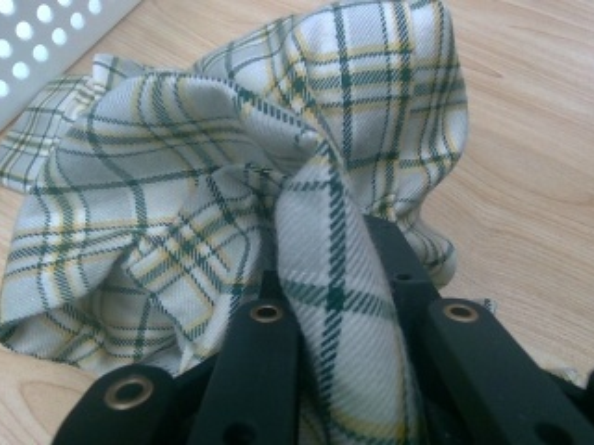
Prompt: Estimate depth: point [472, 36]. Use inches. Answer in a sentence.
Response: Point [472, 36] is at a depth of 10.5 inches.

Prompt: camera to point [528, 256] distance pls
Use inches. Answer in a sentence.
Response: Point [528, 256] appears at a camera distance of 8.2 inches.

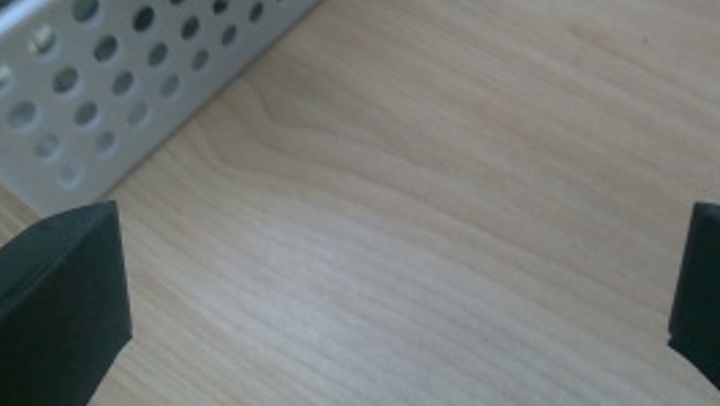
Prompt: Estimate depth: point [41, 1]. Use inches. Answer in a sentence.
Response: Point [41, 1] is at a depth of 5.6 inches.

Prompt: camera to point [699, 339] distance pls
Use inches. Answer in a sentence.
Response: Point [699, 339] appears at a camera distance of 3.4 inches.

